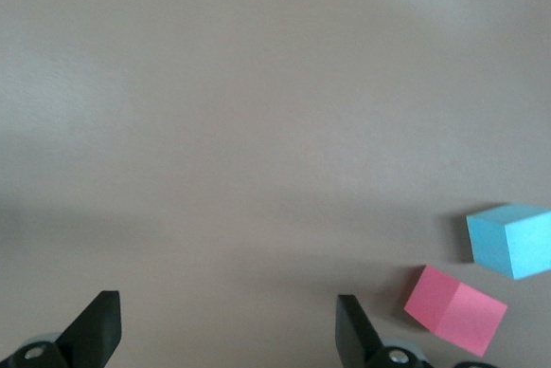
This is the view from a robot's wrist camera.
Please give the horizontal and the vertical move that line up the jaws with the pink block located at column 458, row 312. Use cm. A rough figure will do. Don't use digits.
twenty-two centimetres right; nine centimetres down

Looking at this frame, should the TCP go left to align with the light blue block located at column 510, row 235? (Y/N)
N

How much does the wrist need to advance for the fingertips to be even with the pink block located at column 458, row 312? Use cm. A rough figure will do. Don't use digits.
twenty centimetres

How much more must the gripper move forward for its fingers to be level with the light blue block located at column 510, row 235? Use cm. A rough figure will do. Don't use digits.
twenty centimetres

